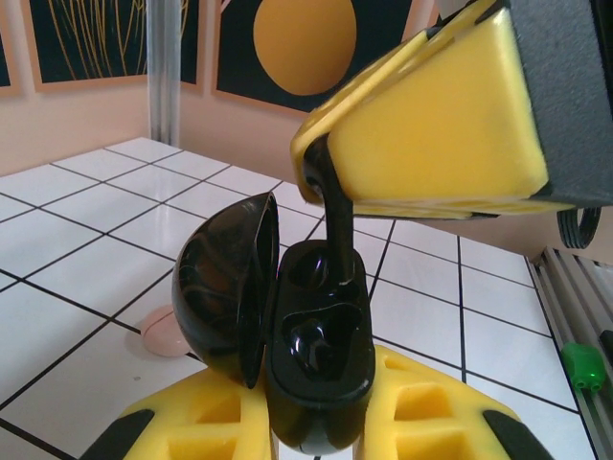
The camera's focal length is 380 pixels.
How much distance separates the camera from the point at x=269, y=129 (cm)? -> Around 69.8 cm.
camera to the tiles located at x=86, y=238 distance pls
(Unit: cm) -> Around 41.4 cm.
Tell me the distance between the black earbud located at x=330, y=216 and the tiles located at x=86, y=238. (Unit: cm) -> Around 41.6 cm.
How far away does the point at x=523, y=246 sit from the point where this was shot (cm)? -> Around 63.2 cm.
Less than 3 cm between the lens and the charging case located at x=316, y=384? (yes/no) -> No.
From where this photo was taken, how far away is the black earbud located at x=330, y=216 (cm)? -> Around 7.9 cm.
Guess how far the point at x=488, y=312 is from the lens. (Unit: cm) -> Around 42.8 cm.
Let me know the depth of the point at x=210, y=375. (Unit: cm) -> Around 7.2 cm.
